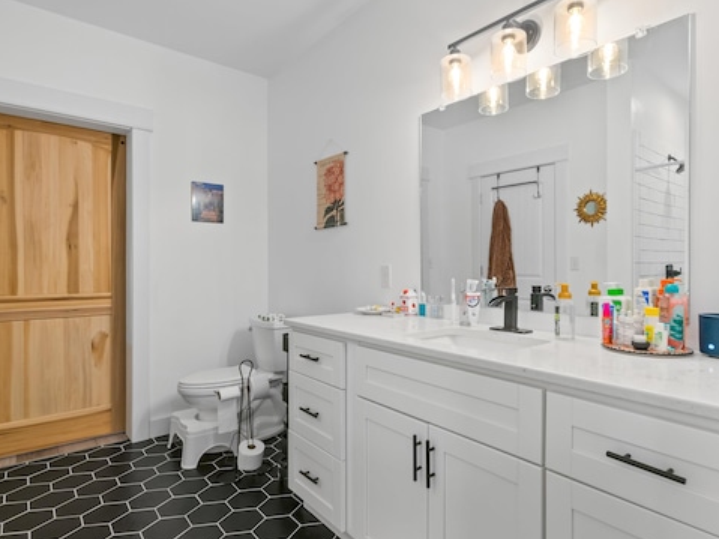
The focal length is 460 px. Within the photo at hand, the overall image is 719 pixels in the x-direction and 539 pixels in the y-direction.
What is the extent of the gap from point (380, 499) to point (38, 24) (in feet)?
10.3

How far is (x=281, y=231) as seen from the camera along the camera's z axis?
11.3ft

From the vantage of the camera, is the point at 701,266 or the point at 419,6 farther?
the point at 419,6

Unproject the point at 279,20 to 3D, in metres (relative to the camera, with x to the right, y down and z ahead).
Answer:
(-0.47, -1.51, 2.80)

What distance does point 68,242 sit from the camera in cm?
304

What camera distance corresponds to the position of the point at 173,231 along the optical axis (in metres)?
3.22

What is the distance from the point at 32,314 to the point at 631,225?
10.7ft

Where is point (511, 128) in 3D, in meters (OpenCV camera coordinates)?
(0.63, -0.58, 1.83)

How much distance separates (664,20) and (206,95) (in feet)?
9.51

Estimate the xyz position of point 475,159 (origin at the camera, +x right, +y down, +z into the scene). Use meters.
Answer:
(0.52, -0.49, 2.00)

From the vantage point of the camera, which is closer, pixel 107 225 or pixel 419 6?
pixel 419 6

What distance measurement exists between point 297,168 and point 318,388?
1.80m

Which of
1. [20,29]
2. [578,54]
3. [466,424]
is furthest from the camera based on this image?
[20,29]

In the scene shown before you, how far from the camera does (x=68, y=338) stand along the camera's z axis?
305cm

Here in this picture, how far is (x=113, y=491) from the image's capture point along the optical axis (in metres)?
2.37

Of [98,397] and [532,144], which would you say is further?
[98,397]

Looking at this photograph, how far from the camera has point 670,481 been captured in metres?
0.86

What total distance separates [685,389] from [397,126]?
187cm

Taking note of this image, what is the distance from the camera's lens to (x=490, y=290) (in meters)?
1.94

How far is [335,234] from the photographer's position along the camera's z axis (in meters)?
2.87

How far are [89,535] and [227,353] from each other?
1.55 m

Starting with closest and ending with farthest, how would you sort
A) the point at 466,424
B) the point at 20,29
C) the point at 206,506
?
1. the point at 466,424
2. the point at 206,506
3. the point at 20,29

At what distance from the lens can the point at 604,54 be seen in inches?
59.3
